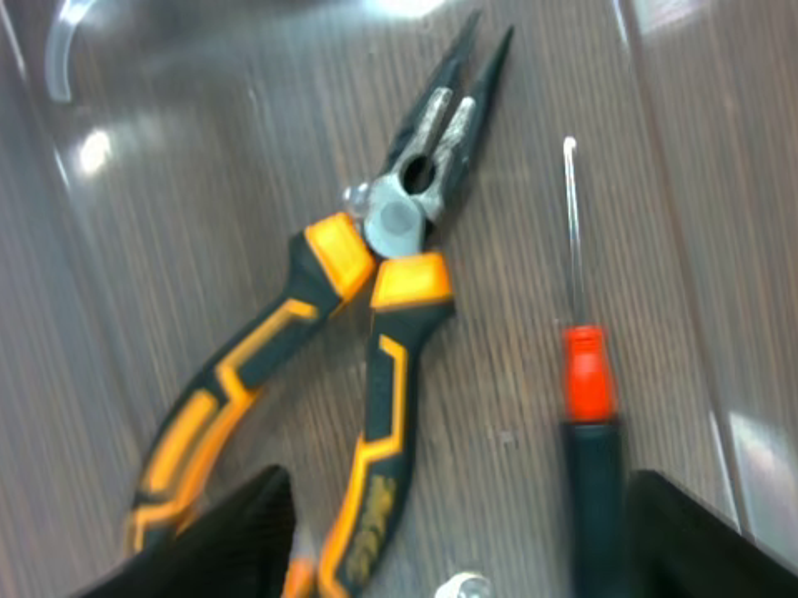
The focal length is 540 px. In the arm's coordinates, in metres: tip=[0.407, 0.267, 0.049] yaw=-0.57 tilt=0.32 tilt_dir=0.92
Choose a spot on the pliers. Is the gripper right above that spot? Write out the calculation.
Pliers: pixel (338, 249)
Going straight down, the gripper lands at: (459, 397)
Offset right in the image ≈ -0.029 m
Offset up in the image ≈ 0.042 m
Image right, in the arm's axes = (cos(yaw), sin(yaw)) = (cos(-0.57), sin(-0.57)) = (0.842, -0.540)
Image up, in the arm's axes = (-sin(yaw), cos(yaw)) = (0.540, 0.842)
Move = offset right × image right + offset up × image up = -0.029 × (0.842, -0.540) + 0.042 × (0.540, 0.842) = (-0.002, 0.051) m
Target = tip + move = (0.407, 0.267) + (-0.002, 0.051) = (0.405, 0.318) m
Length of the move = √((-0.002)² + 0.051²) = 0.051 m
Lined up (within 0.02 m)? 0.051 ≥ 0.02, so no
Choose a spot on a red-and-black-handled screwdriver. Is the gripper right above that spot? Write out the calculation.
Red-and-black-handled screwdriver: pixel (592, 446)
Going straight down, the gripper lands at: (459, 397)
Offset right in the image ≈ 0.035 m
Offset up in the image ≈ -0.010 m
Image right, in the arm's axes = (cos(yaw), sin(yaw)) = (cos(-0.57), sin(-0.57)) = (0.842, -0.540)
Image up, in the arm's axes = (-sin(yaw), cos(yaw)) = (0.540, 0.842)
Move = offset right × image right + offset up × image up = 0.035 × (0.842, -0.540) + (-0.010) × (0.540, 0.842) = (0.024, -0.027) m
Target = tip + move = (0.407, 0.267) + (0.024, -0.027) = (0.431, 0.240) m
Length of the move = √(0.024² + (-0.027)²) = 0.036 m
Lined up (within 0.02 m)? 0.036 ≥ 0.02, so no
